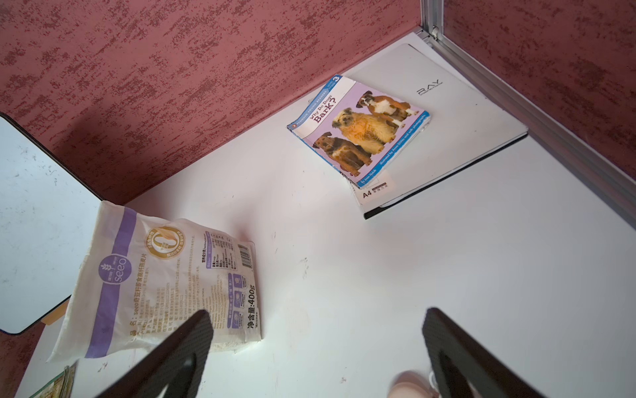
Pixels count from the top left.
Of the two upright gridlines in a rule-of-thirds overlay, which one, right or left, is closer to the white pouch?
Left.
Moving your eyes upward from the bottom of the picture, which do you hit first: the white pouch or the dog book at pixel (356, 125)?
The white pouch.
If you pull the white pouch toward the centre of the photo, on which side of it are you, right or left?
Right.
Reading the camera's view from left to right, is the gripper reached after the dog book?
No.
